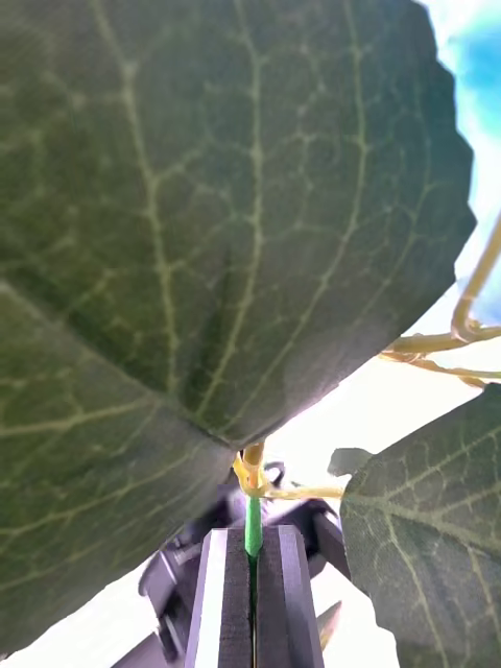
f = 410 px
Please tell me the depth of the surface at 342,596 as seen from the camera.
0.561 m
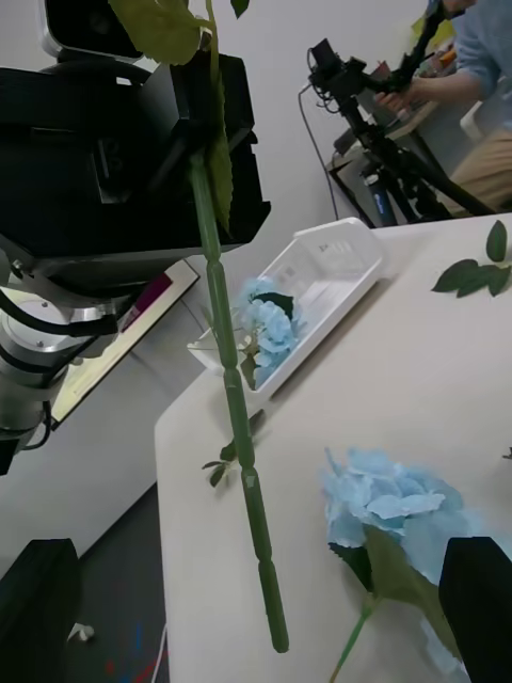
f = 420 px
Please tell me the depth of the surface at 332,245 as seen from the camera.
0.849 m
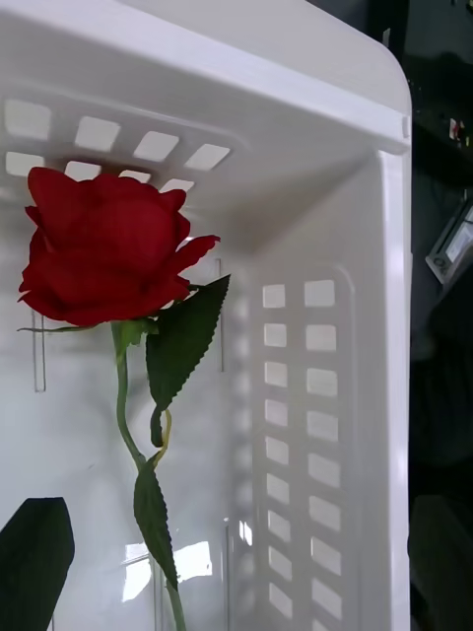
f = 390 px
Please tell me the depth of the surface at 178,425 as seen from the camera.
0.242 m
